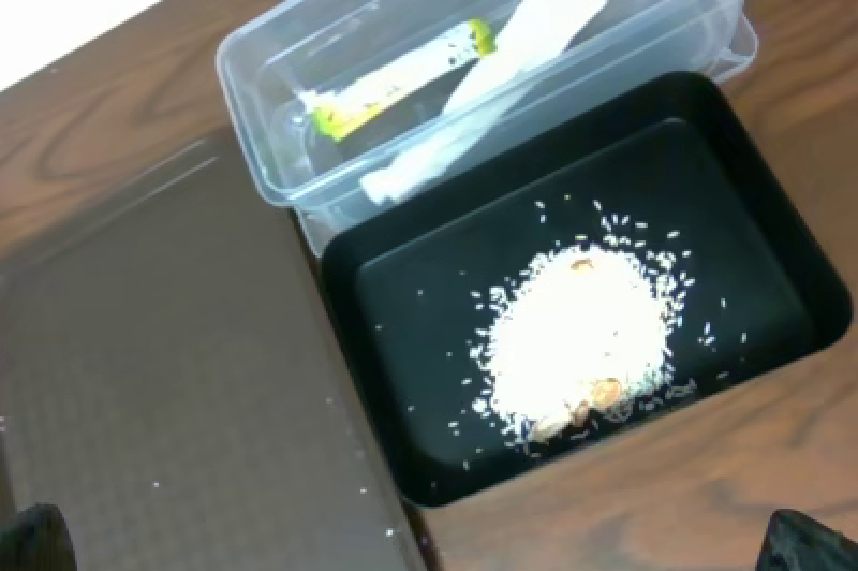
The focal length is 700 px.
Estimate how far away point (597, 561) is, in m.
0.41
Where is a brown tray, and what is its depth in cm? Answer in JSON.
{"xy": [170, 421], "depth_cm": 50.5}
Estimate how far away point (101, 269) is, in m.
0.56
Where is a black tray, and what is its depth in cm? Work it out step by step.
Pixel: (657, 155)
Edge pixels: (355, 375), (784, 195)
Size in the image = √((784 − 355)² + (375 − 195)²) = 465 px
True size ≈ 28.1 cm
Distance from the camera = focal length × true size ÷ size in the image = 700 × 28.1 ÷ 465 = 42.3 cm
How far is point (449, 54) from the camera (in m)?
0.48
